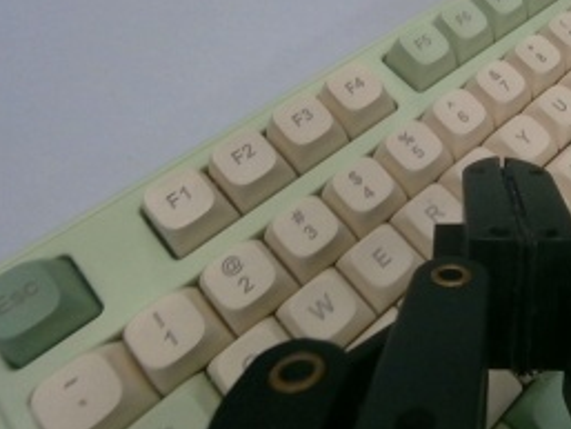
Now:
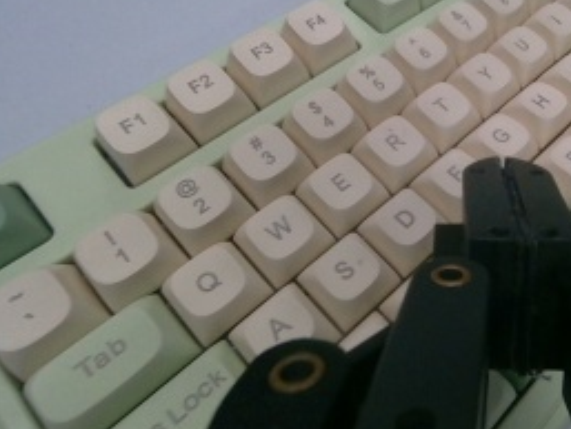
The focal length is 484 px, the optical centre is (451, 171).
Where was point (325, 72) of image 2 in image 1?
[363, 134]
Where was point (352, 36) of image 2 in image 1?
[389, 96]
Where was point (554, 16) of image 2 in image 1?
out of view
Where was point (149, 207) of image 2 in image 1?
[195, 282]
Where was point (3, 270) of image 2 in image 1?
[56, 347]
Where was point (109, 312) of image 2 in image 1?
[159, 394]
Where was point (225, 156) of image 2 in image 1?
[267, 227]
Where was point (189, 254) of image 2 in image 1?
[235, 333]
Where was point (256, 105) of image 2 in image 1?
[296, 171]
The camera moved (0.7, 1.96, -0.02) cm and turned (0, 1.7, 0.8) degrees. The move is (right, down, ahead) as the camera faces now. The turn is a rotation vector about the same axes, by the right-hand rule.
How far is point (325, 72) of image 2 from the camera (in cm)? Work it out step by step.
In image 1: (363, 134)
Lens distortion: small
Without the rotation = (363, 134) rotated by (0, -1.7, -0.8) degrees = (348, 135)
Parallax in y = 135 - 72 = 63 px
Pixels from centre = 135 - 171 = -36 px
Depth = (focal length * move down - pixels from centre * move ahead) / parallax = (484 * 1.96 - (-36) * (-0.02)) / 63 = (948.64 - 0.72) / 63 = 947.92 / 63 = 15.0 cm
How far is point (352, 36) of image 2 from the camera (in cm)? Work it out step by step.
In image 1: (389, 96)
Lens distortion: small
Without the rotation = (389, 96) rotated by (0, -1.7, -0.8) degrees = (373, 97)
Parallax in y = 97 - 36 = 61 px
Pixels from centre = 97 - 171 = -74 px
Depth = (focal length * move down - pixels from centre * move ahead) / parallax = (484 * 1.96 - (-74) * (-0.02)) / 61 = (948.64 - 1.48) / 61 = 947.16 / 61 = 15.5 cm
